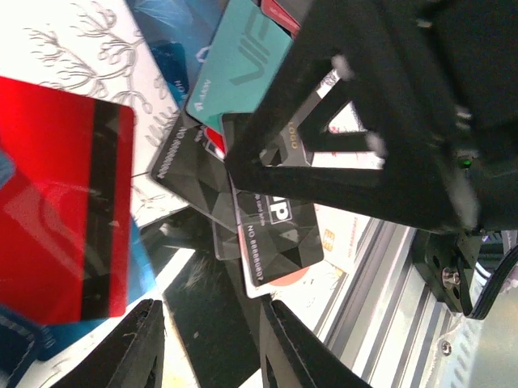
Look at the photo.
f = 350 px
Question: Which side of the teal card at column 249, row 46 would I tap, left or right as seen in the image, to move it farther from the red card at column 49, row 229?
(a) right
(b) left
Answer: b

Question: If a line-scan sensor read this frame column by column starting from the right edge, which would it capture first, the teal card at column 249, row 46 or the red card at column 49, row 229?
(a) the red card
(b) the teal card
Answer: b

